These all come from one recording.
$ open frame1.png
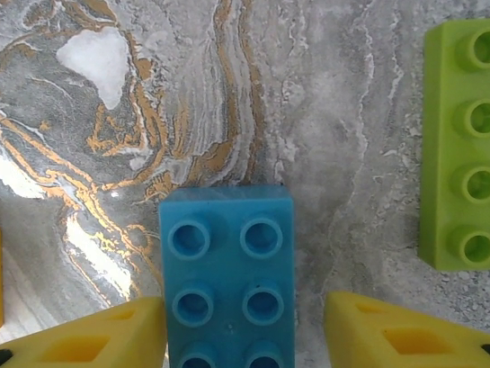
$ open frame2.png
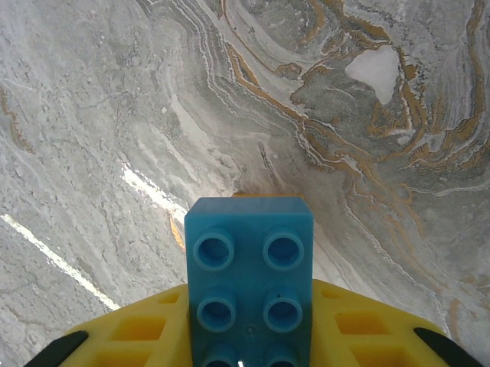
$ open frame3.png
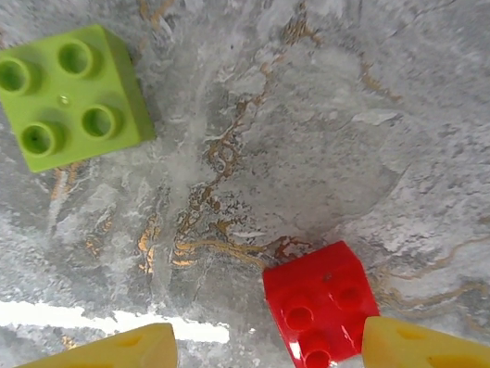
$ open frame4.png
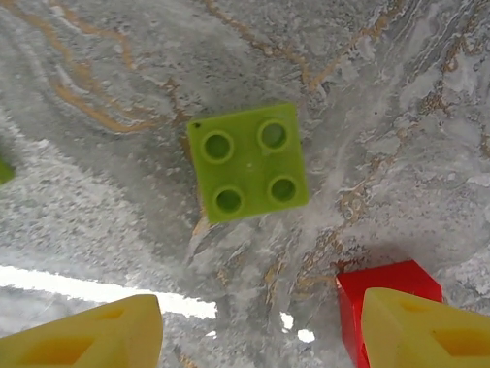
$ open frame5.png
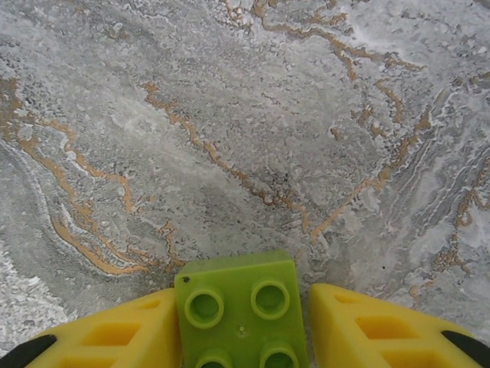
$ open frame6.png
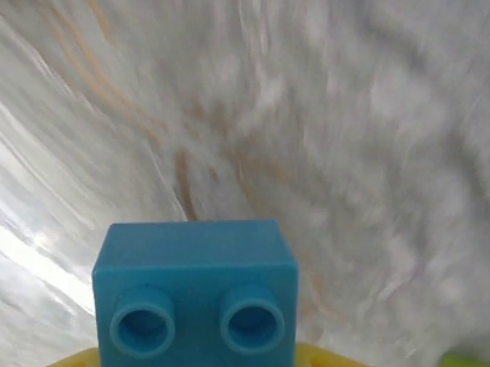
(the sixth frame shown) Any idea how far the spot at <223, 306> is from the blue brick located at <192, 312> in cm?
approx. 0.5 cm
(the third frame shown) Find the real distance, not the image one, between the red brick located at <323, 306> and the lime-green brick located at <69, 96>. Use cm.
approx. 9.4 cm
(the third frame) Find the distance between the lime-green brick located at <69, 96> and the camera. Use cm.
approx. 9.7 cm
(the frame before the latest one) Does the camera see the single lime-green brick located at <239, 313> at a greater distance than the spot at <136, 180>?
nope
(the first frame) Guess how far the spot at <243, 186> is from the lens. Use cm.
approx. 9.7 cm
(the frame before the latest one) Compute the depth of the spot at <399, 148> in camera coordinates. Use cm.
approx. 10.0 cm
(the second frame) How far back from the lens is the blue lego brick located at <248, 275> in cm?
approx. 7.5 cm
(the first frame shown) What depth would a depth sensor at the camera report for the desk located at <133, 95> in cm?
approx. 9.6 cm
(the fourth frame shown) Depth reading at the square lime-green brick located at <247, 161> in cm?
approx. 11.0 cm
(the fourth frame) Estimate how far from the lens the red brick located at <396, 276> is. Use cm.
approx. 13.9 cm
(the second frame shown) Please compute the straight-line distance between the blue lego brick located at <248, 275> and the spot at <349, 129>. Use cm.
approx. 7.8 cm
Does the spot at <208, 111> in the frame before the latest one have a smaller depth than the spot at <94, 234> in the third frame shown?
yep
